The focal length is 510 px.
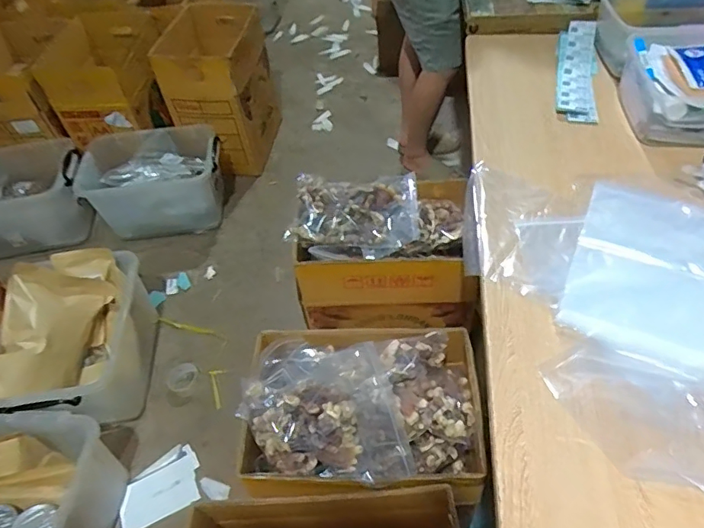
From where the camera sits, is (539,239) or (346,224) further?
(346,224)

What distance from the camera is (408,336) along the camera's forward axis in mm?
966

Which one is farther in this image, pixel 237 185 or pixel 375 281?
pixel 237 185

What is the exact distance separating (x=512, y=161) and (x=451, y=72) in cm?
94.1

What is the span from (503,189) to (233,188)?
1.663 meters

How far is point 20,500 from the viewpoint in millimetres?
1157

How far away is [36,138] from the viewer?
196.9 cm

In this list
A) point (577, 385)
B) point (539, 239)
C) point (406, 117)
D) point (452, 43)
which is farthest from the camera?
point (406, 117)

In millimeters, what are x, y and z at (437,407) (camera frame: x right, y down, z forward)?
(148, 247, 864)

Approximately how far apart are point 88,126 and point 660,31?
1865 millimetres

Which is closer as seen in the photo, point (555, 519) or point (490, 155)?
point (555, 519)

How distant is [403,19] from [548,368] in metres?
1.544

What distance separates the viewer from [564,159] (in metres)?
0.992

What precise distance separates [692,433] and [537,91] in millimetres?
830

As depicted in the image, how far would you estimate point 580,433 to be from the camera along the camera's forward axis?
24.88 inches

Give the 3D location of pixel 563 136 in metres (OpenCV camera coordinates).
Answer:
(0.451, -0.272, 1.050)

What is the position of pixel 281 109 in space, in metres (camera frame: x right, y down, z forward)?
(-0.333, -0.747, 2.490)

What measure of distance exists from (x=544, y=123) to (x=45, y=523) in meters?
1.364

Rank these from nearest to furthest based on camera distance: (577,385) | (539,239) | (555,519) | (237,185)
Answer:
(555,519)
(577,385)
(539,239)
(237,185)

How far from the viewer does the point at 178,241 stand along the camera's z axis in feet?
6.688

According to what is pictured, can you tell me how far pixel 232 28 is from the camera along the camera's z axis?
237.6cm

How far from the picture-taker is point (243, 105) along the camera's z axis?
210.2 centimetres

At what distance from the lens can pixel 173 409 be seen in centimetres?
156.0
